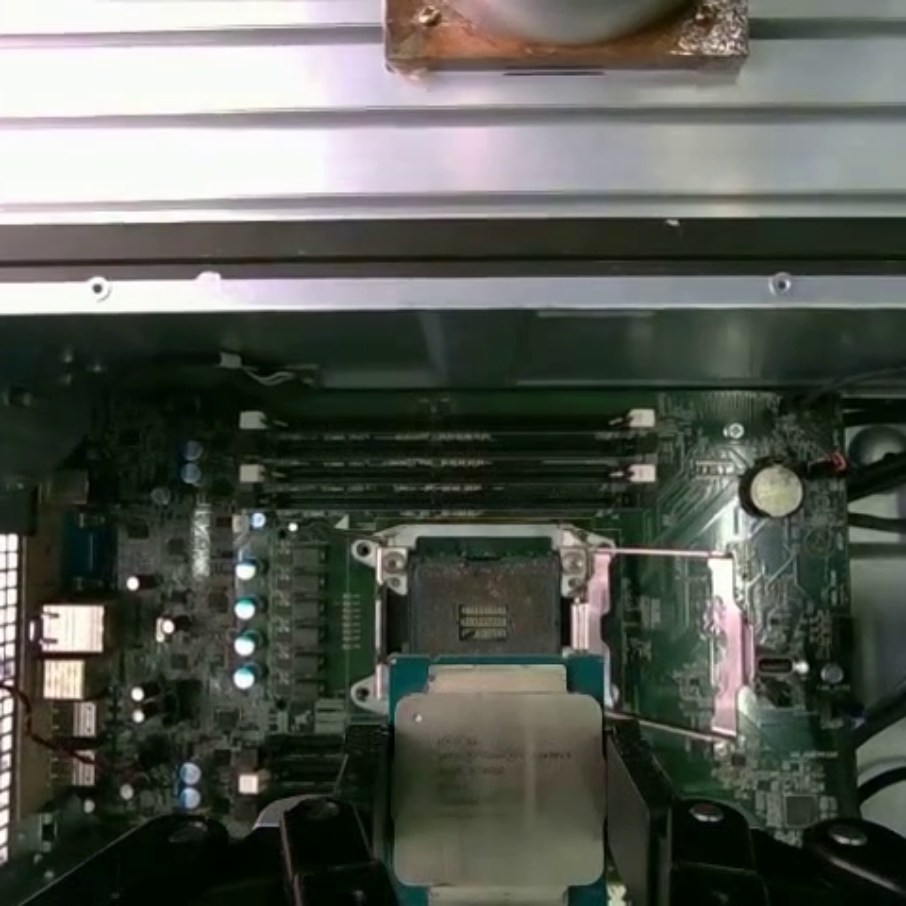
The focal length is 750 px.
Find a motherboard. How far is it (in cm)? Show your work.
Pixel: (278, 538)
Edge pixels: (48, 606), (848, 614)
Size in the image = √((848 - 48)² + (614 - 606)²) = 800 px
Physical size ≈ 29.9 cm
Distance = focal length × physical size / size in the image = 750 × 29.9 / 800 = 28.0 cm
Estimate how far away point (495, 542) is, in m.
0.29
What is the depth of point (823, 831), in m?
0.11
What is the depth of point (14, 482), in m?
0.23
